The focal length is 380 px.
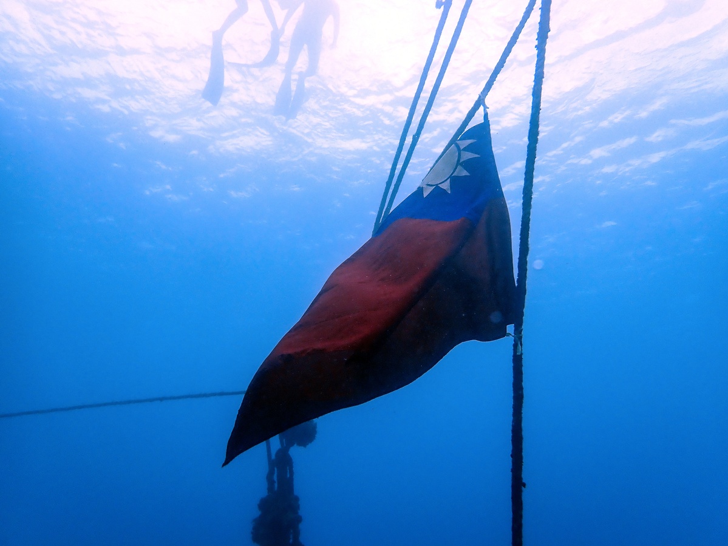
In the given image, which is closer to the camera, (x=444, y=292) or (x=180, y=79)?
(x=444, y=292)

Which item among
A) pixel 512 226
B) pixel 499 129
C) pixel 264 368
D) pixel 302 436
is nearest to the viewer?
pixel 264 368

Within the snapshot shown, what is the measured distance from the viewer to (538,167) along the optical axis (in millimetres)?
15705

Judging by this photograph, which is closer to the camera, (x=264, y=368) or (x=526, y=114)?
(x=264, y=368)

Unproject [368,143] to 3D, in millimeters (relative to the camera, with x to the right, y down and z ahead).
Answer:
(203, -5160, 15310)

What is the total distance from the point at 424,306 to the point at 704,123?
1766 cm

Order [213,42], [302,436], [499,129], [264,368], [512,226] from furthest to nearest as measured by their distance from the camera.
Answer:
[512,226]
[499,129]
[213,42]
[302,436]
[264,368]

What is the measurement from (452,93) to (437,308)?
470 inches

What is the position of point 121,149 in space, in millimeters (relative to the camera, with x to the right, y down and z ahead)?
(-10112, -5171, 16035)

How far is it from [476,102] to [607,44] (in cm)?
1161

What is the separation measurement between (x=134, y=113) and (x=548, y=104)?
15.1 m

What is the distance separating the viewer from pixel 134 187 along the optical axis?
60.3 feet

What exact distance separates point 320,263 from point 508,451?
57360 millimetres

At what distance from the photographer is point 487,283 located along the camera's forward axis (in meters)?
2.47

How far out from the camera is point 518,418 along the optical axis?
2051mm

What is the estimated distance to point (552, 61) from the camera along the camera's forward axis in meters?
11.8

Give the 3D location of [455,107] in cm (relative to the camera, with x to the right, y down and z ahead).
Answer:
(306, -556, 1286)

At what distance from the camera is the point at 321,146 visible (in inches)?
627

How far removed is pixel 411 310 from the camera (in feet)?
7.48

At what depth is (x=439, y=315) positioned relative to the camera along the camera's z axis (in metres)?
2.37

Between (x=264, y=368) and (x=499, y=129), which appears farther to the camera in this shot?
(x=499, y=129)

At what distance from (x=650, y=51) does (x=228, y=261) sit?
23.8m

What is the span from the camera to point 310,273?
86.3 ft
